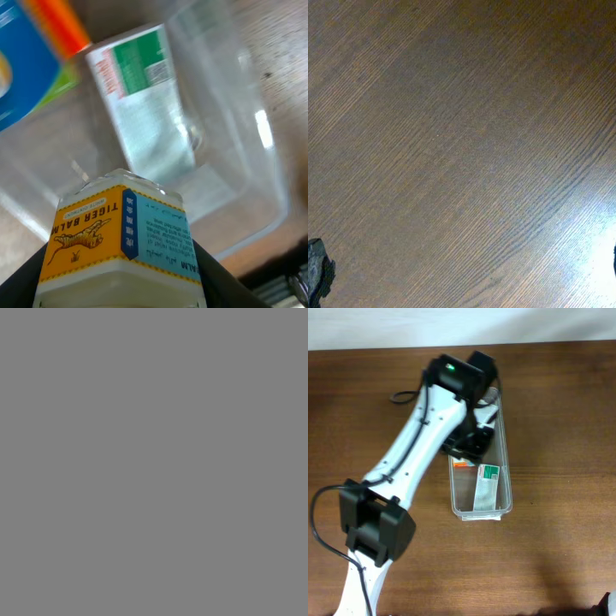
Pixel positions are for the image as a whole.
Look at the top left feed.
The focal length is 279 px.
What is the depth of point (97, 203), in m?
0.076
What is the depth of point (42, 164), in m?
0.242
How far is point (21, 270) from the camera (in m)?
0.071
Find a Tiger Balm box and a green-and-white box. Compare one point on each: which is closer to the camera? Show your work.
Tiger Balm box: at (119, 235), depth ≈ 6.3 cm
Green-and-white box: at (140, 102), depth ≈ 20.1 cm
Depths: 6.3 < 20.1
Closer: Tiger Balm box
